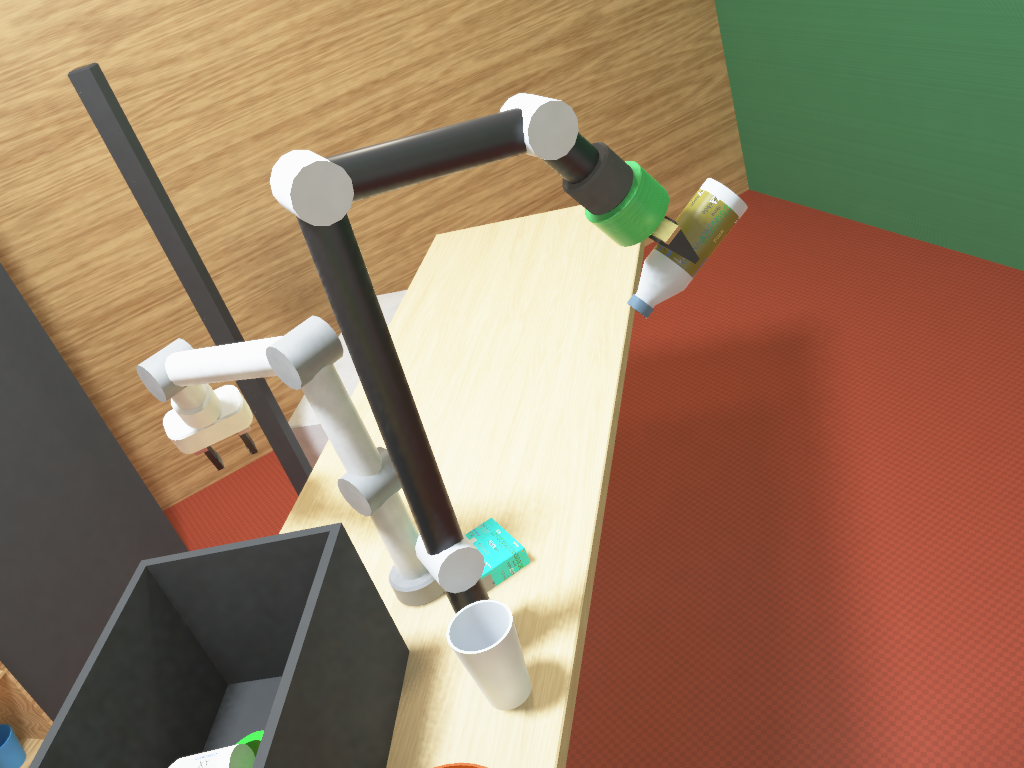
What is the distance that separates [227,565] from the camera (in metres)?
1.131

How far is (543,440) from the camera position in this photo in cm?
149.1

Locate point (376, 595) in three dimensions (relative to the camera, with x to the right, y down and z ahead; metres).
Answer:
(-0.160, 0.250, 1.147)

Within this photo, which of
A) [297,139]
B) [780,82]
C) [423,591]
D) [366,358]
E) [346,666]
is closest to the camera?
[366,358]

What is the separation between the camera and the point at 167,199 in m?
2.069

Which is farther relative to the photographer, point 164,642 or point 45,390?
point 45,390

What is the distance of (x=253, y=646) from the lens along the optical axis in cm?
120.9

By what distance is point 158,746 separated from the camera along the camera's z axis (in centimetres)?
109.5

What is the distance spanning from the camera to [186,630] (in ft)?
3.910

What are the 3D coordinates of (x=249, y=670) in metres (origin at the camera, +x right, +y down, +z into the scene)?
(-0.333, 0.364, 1.235)

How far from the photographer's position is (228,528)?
317.0cm

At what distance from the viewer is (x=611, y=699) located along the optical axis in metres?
2.165

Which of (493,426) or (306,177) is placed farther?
(493,426)

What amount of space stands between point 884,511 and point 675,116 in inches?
77.18

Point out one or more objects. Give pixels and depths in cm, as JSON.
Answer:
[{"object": "bottle", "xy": [702, 237], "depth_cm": 108.6}, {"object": "cup", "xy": [494, 662], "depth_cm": 103.7}]

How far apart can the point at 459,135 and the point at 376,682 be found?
607 millimetres

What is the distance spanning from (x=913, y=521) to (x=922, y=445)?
0.930 feet

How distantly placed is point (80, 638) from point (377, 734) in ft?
6.145
